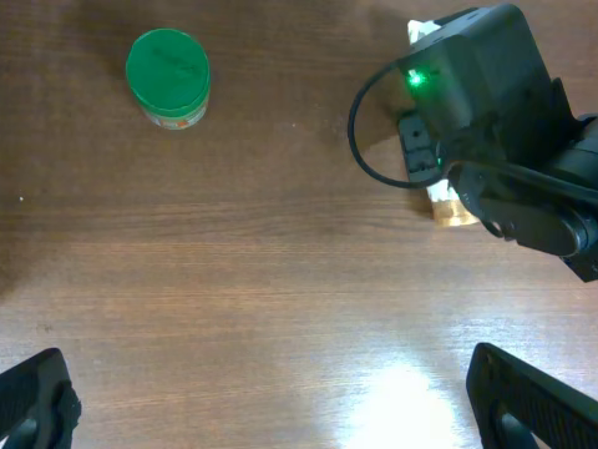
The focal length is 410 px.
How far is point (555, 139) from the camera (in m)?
0.233
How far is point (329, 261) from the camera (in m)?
0.437
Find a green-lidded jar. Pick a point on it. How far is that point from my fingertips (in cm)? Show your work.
Where the fingertips would meet: pixel (267, 368), depth ~ 9.5 cm
Green-lidded jar: pixel (166, 62), depth ~ 32.2 cm
Ahead = object depth - fingertip depth = 32.2 - 9.5 = 22.7 cm
Right of the fingertips ~ -8.3 cm
Down from the fingertips ~ -16.3 cm
Straight-line distance = sqrt(ahead**2 + right**2 + down**2) = sqrt(22.7**2 + (-8.3)**2 + (-16.3)**2) = 29.2 cm
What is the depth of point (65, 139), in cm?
39.1
